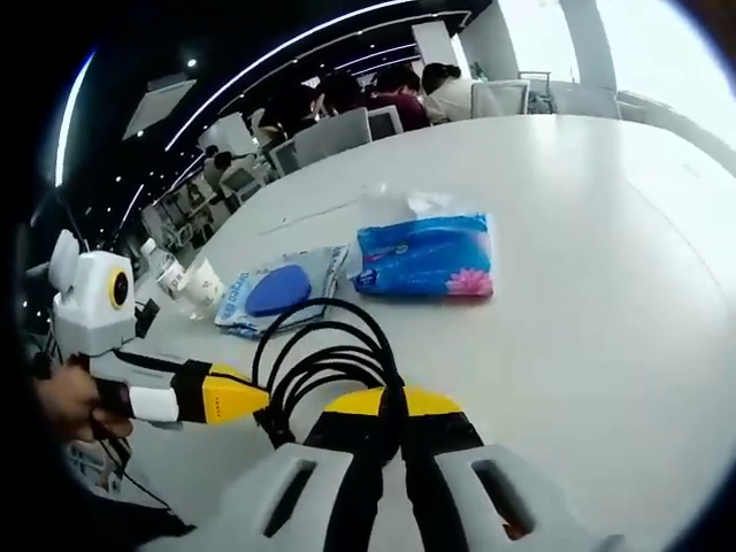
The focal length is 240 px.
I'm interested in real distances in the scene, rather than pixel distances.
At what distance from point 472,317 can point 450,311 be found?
0.070 feet

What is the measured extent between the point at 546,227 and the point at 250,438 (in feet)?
1.29

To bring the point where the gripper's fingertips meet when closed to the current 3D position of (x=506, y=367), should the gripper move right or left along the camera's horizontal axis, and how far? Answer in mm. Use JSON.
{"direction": "right", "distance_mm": 76}

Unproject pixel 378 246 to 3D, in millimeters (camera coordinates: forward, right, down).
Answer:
(244, -8, -34)

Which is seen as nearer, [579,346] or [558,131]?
[579,346]

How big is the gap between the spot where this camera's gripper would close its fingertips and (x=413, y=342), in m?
0.07

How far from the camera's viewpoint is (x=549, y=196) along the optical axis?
282 mm

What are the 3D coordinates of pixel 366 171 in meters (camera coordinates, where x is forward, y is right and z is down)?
(0.595, -0.055, -0.287)

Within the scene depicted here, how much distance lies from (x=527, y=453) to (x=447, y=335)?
11.5cm

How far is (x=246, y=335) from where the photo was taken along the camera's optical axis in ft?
0.87

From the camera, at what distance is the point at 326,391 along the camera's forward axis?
0.18 metres

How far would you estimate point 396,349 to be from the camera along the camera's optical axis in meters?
0.20

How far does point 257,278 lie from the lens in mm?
349

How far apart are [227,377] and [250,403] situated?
3.1 cm

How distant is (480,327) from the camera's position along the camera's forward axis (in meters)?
0.19

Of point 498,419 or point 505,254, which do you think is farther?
point 505,254

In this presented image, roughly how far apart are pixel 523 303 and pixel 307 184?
74.4cm

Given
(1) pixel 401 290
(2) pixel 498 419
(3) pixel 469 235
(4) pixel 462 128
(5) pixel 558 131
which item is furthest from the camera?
(4) pixel 462 128

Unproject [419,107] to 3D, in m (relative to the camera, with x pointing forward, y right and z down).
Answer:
(1.057, 0.173, -0.932)

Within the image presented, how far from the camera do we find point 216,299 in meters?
0.32

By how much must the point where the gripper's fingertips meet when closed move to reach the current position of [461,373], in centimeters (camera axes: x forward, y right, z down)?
(3.7, 4.4, 1.3)

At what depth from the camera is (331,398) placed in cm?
17.9

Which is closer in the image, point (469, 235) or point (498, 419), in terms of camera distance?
point (498, 419)

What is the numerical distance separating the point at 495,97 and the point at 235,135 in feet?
16.56

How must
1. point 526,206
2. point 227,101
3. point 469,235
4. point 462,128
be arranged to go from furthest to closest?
1. point 227,101
2. point 462,128
3. point 526,206
4. point 469,235

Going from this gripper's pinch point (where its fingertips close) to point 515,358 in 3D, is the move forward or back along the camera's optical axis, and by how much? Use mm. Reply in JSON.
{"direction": "forward", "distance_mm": 29}

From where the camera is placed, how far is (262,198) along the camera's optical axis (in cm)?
89.1
